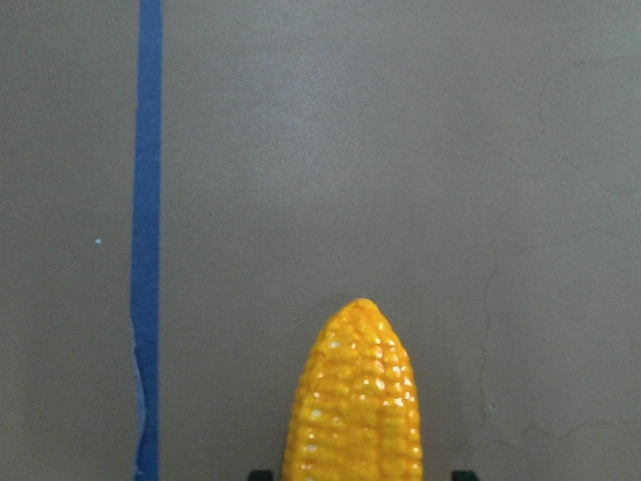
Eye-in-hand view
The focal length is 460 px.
[INFO] camera depth of the surface at (349, 166): 0.20 meters
[INFO] the surface at (449, 329) range from camera: 0.18 meters
[INFO] greater camera distance (the surface at (536, 170), the surface at (251, 426)): the surface at (536, 170)
